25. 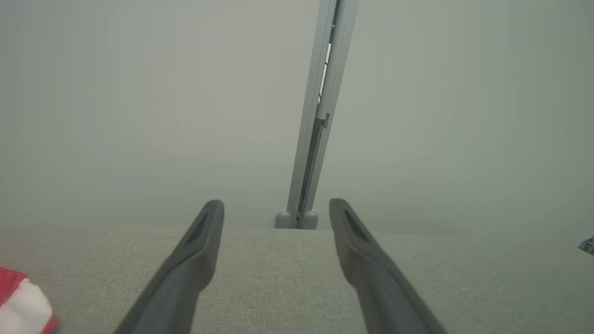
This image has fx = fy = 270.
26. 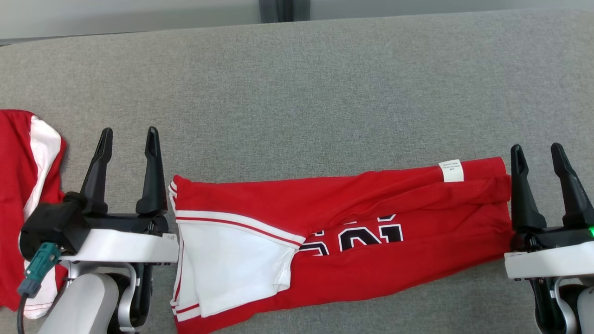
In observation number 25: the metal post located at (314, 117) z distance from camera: 62 cm
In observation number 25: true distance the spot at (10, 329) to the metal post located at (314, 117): 57 cm
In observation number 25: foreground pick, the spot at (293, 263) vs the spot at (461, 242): The spot at (293, 263)
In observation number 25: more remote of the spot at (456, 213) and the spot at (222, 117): The spot at (456, 213)
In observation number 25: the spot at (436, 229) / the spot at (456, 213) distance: 7 cm
